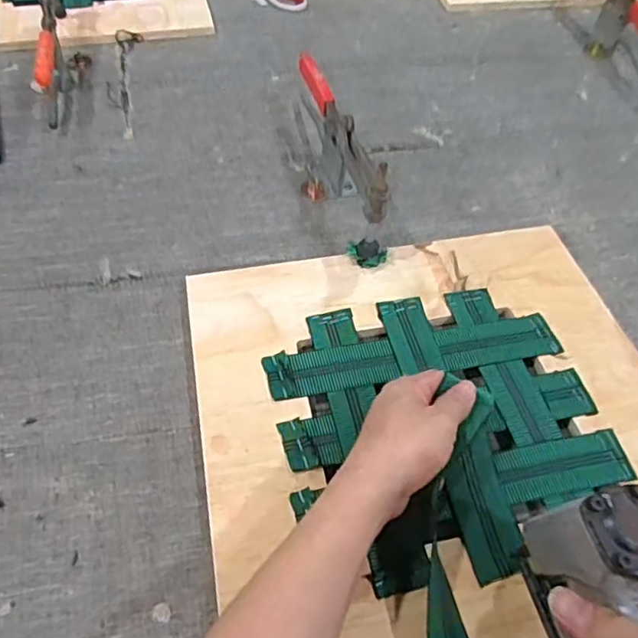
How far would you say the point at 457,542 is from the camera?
1.593ft

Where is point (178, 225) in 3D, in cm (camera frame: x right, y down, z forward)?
(-16.0, -10.6, 66.8)

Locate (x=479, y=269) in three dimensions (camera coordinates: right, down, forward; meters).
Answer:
(0.170, -0.053, 0.648)

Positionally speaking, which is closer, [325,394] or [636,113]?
[325,394]

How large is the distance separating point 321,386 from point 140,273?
9.05 inches

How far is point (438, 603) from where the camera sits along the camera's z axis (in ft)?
1.45

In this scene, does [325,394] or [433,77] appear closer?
[325,394]

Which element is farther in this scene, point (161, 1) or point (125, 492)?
point (161, 1)

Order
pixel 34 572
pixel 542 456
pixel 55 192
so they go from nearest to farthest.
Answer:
pixel 34 572 < pixel 542 456 < pixel 55 192

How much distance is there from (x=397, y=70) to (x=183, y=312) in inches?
20.05

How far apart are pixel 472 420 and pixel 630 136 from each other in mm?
543

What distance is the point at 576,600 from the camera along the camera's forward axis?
377mm

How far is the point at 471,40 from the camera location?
0.92m

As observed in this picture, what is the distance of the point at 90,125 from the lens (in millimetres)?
755

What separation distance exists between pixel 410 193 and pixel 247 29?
1.378 feet

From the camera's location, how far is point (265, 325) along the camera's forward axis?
587 millimetres

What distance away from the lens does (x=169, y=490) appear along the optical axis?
503mm

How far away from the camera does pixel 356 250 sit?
639mm

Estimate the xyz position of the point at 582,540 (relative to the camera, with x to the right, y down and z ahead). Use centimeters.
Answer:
(15.6, 13.1, 37.3)

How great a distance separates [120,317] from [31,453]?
0.503ft

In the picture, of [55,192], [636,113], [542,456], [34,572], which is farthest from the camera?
[636,113]

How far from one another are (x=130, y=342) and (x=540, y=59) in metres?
0.73

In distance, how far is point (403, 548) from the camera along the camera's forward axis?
18.65 inches
